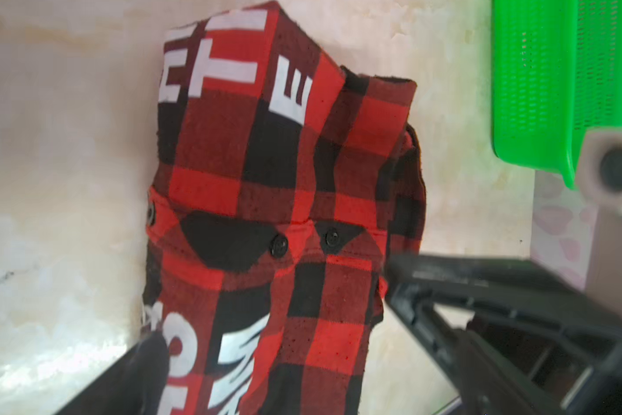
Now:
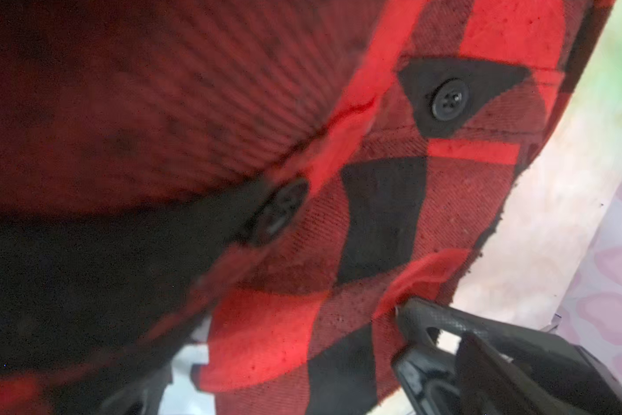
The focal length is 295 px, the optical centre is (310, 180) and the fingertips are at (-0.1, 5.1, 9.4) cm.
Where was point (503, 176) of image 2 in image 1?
[366, 276]
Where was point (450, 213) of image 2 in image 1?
[339, 292]
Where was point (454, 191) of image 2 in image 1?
[340, 281]
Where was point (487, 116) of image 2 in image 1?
[351, 246]
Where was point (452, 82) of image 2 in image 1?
[333, 230]
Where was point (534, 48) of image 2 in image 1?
[365, 219]
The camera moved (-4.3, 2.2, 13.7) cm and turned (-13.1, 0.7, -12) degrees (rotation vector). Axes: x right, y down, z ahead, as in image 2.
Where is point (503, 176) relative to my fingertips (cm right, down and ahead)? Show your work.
Match in image 1: (366, 276)
Lens distortion: small
Without the rotation = (366, 276) rotated by (13.1, -0.7, 12) degrees = (346, 214)
Parallax in x = 346 - 503 = -157 px
Pixels from centre = 346 - 310 = 36 px
Depth = (focal length * move right - pixels from centre * move ahead) / parallax = (295 * (-4.3) - 36 * 13.7) / (-157) = (-1268.5 - 493.2) / (-157) = -1761.7 / (-157) = 11.2 cm
Right of the camera = (x - centre x) * depth / focal length = (503 - 310) * 11.2 / 295 = 7.3 cm
Down from the camera = (y - centre y) * depth / focal length = (176 - 180) * 11.2 / 295 = -0.2 cm
From the fingertips = (right, down, depth) - fingertips = (7.3, -0.2, 11.2) - (-0.1, 5.1, 9.4) = (7.4, -5.3, 1.8) cm
Between the fingers? no
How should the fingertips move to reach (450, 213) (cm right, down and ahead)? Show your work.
Match in image 1: (339, 292)
Lens distortion: small
Without the rotation = (339, 292) rotated by (13.1, -0.7, 12) degrees = (318, 223)
Parallax in x = 318 - 450 = -132 px
Pixels from centre = 318 - 310 = 8 px
Depth = (focal length * move right - pixels from centre * move ahead) / parallax = (295 * (-4.3) - 8 * 13.7) / (-132) = (-1268.5 - 109.6) / (-132) = -1378.1 / (-132) = 10.4 cm
Right of the camera = (x - centre x) * depth / focal length = (450 - 310) * 10.4 / 295 = 4.9 cm
Down from the camera = (y - centre y) * depth / focal length = (213 - 180) * 10.4 / 295 = 1.2 cm
From the fingertips = (right, down, depth) - fingertips = (4.9, 1.2, 10.4) - (-0.1, 5.1, 9.4) = (5.0, -3.9, 1.0) cm
Between the fingers? no
